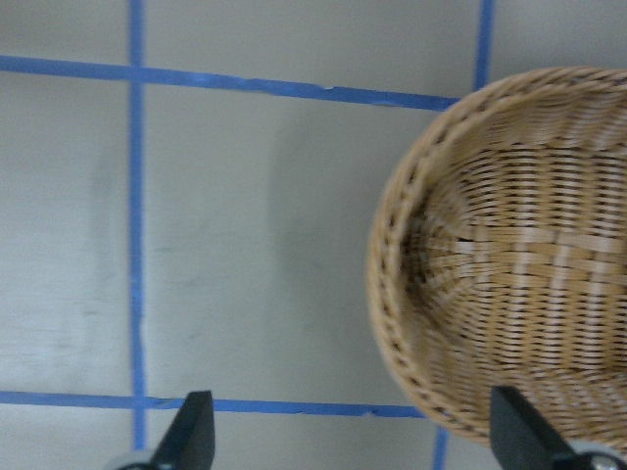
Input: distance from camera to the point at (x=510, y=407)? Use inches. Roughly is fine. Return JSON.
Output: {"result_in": 5}
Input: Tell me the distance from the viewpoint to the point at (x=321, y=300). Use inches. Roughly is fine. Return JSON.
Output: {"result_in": 13}
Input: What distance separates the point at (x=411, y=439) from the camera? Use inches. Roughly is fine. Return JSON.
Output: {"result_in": 14}
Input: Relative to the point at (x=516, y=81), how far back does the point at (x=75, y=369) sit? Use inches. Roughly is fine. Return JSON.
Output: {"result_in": 3}
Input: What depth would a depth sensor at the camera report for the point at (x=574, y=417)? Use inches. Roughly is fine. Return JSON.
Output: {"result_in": 12}
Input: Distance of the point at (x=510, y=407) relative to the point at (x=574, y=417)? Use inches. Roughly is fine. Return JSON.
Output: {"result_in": 9}
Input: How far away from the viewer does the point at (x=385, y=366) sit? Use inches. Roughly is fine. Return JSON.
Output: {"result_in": 14}
